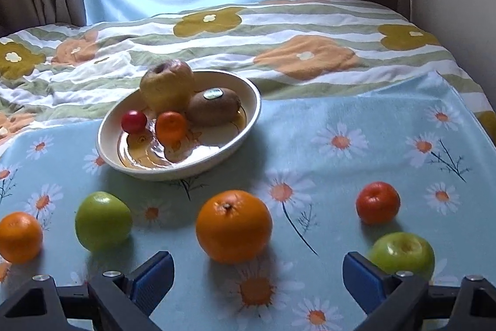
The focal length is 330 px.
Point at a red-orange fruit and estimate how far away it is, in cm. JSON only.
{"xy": [377, 203], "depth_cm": 25.7}
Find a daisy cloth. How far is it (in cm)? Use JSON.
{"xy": [339, 156], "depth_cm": 33.7}
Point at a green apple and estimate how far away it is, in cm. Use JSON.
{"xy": [103, 221], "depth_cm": 25.5}
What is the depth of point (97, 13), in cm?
146.3
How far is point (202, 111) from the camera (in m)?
0.36
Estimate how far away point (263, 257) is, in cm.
26.6
